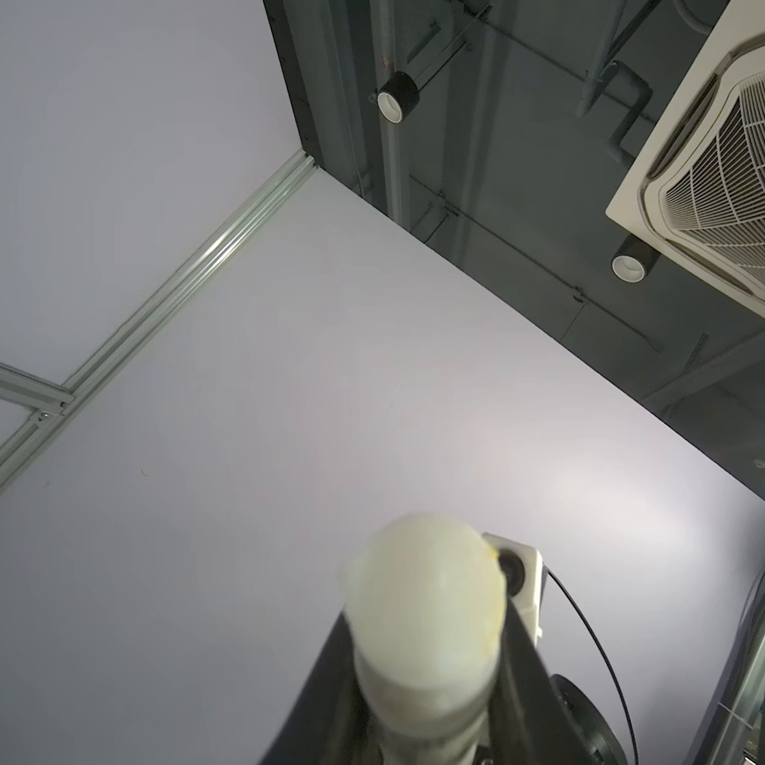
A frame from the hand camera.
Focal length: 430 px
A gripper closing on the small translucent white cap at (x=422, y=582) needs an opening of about 1 inch.
